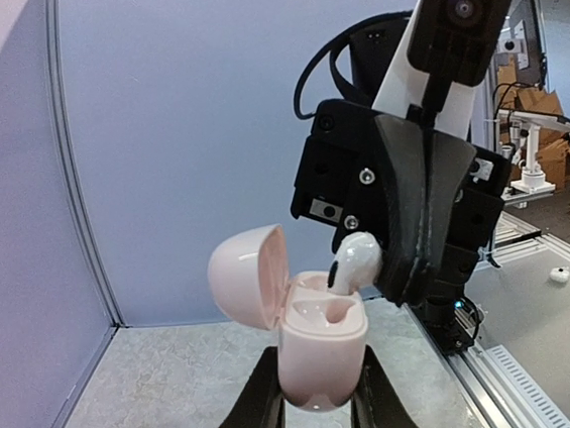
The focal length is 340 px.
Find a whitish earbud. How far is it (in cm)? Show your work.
Pixel: (355, 269)
Edges: (335, 257), (378, 273)
Span in the image = sqrt((378 - 335)**2 + (273 - 257)**2) = 46 px
True span ~ 1.2 cm
Distance = focal length * true span / span in the image = 340 * 1.2 / 46 = 8.9 cm
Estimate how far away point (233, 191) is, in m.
0.752
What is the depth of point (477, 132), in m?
0.777
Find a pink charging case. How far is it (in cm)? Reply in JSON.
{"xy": [322, 325], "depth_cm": 6.9}
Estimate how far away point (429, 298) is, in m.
0.620
